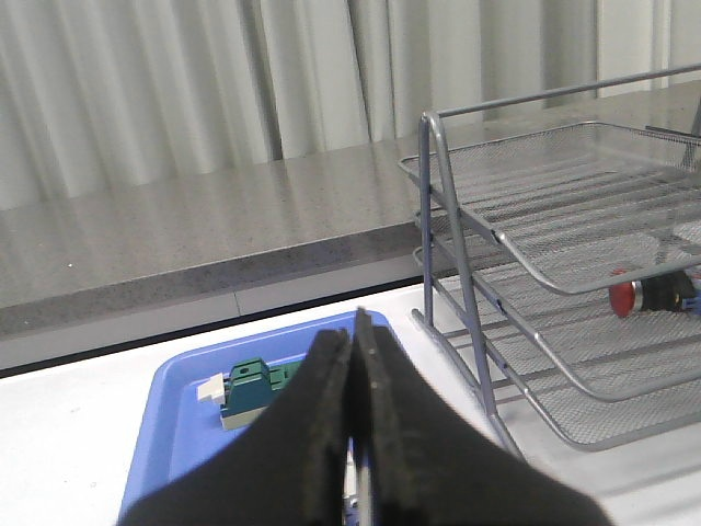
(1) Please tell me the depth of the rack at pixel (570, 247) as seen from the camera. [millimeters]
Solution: The camera is 426 mm from the rack at pixel (570, 247).
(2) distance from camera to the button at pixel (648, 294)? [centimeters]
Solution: I'd estimate 40.6 cm.
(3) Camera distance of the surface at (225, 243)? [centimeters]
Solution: About 76.2 cm from the camera.
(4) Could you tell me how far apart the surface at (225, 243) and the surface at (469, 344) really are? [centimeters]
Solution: approx 36.8 cm
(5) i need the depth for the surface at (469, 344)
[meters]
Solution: About 0.596 m from the camera.
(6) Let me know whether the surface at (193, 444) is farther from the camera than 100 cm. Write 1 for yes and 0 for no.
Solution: 0
